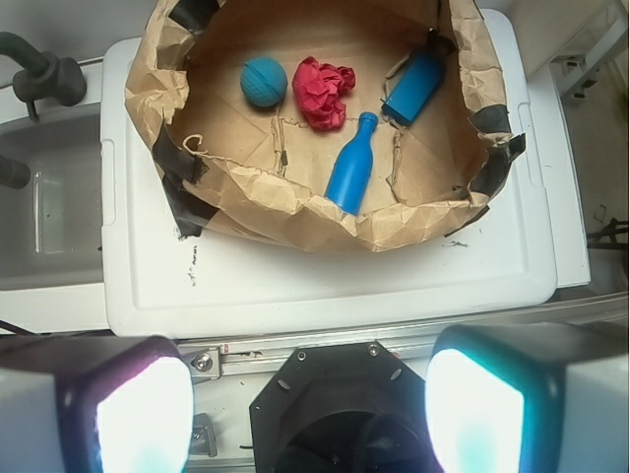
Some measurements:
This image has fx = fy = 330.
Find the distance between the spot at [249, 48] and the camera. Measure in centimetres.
About 30.2 cm
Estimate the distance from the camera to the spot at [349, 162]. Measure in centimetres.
About 27.4 cm
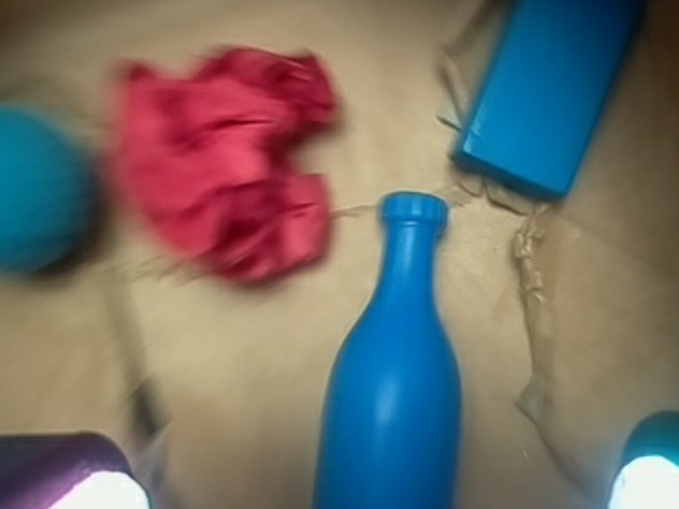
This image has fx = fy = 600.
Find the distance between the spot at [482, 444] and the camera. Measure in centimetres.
About 15.1 cm
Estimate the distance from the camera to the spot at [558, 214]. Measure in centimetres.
About 15.6 cm
